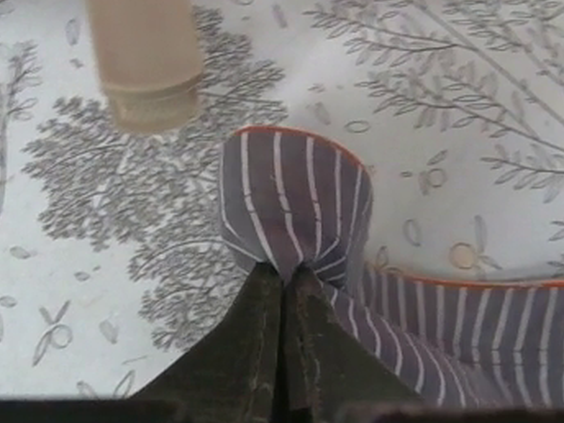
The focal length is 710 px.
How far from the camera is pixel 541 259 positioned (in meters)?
0.227

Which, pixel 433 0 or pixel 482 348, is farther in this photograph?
pixel 433 0

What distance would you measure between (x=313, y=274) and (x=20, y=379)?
12.9 cm

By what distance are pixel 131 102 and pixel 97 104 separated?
0.326 ft

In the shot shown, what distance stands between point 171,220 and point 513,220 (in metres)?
0.110

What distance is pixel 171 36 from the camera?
13.8cm

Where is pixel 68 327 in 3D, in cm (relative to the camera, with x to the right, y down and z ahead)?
(-6.7, 3.6, 22.3)

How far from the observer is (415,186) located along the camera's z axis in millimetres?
231

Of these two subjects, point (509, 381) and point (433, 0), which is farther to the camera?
point (433, 0)

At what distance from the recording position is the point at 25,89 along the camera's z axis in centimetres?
23.5

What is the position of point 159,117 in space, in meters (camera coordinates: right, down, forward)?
(-0.026, -0.020, 0.150)

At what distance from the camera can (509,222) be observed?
0.229 m

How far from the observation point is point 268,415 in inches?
2.86

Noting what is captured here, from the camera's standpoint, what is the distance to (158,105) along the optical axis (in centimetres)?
14.3

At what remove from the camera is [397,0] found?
0.790 ft

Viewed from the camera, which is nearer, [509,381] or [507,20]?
[509,381]

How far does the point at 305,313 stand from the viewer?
11.1cm

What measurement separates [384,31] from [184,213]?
0.298 feet

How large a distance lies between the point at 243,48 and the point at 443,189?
0.081 m

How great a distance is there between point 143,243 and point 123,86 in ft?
0.324

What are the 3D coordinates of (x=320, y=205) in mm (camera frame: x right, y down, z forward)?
(8, -1, 151)
